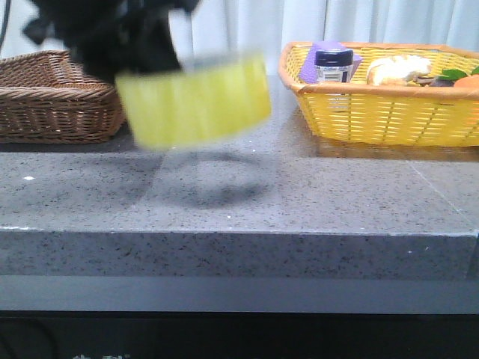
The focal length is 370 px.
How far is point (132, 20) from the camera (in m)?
0.222
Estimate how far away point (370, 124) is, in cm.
35.6
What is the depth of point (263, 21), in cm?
80.2
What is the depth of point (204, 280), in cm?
29.1
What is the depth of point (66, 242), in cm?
25.6
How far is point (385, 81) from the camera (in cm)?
56.2
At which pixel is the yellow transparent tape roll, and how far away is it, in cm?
(180, 108), 23.2 cm
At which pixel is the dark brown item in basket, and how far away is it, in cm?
(436, 82), 53.1 cm
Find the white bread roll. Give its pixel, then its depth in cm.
(394, 70), 58.1 cm
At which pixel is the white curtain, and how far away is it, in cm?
(207, 28), 79.4 cm
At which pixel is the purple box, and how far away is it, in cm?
(307, 75), 58.0 cm
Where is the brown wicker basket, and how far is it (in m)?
(46, 97), 0.348 m
